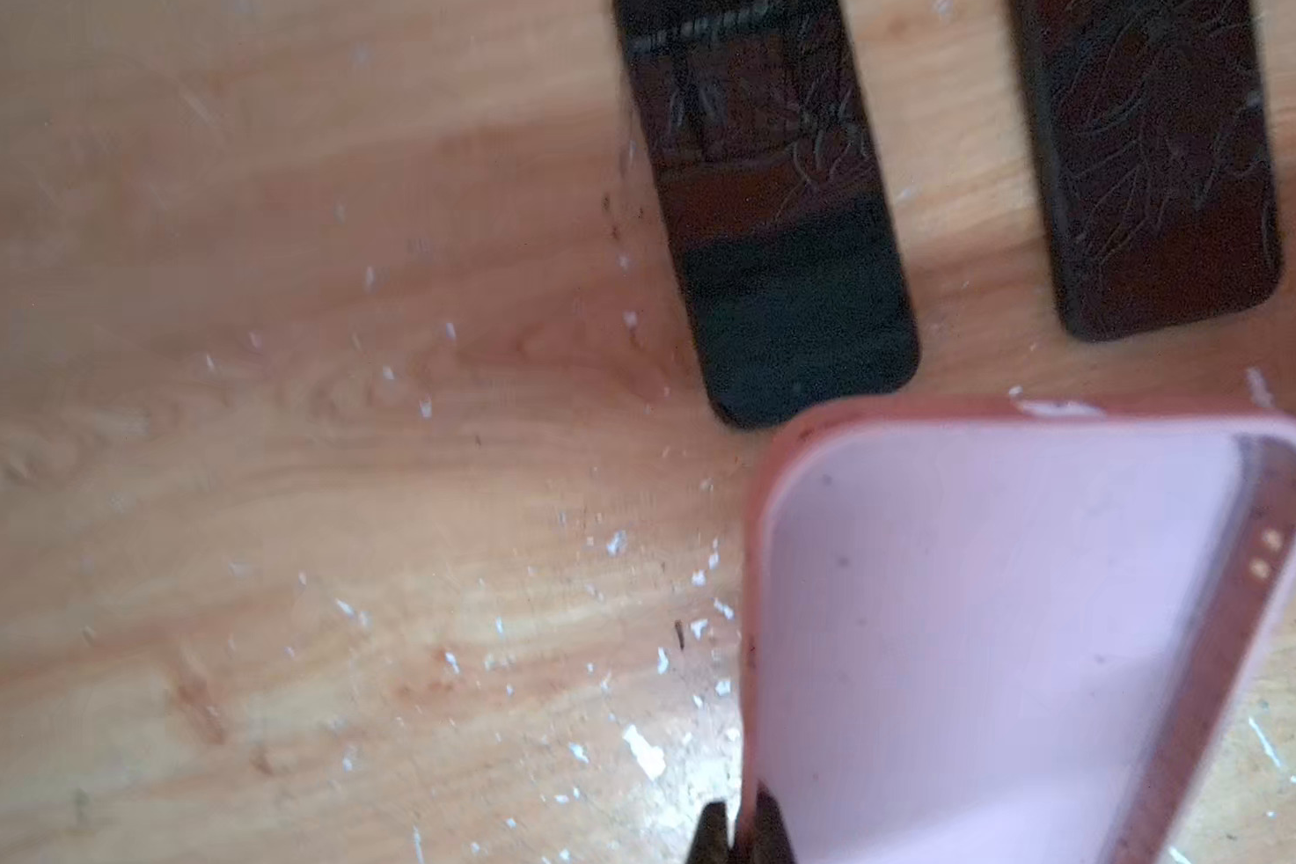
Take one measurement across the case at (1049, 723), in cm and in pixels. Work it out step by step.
Physical size ≈ 7.4 cm
Opposite edges: (743, 713), (1217, 729)
Size in pixels = √((1217 − 743)² + (729 − 713)²) = 474 px
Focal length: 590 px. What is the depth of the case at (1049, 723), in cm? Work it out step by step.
Depth = focal length × physical size ÷ size in pixels = 590 × 7.4 ÷ 474 = 9.2 cm
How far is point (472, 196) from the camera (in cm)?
20.8
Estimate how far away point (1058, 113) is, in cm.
19.9
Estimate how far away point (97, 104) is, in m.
0.207
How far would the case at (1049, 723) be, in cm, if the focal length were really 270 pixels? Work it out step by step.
Depth = focal length × physical size ÷ size in pixels = 270 × 7.4 ÷ 474 = 4.2 cm
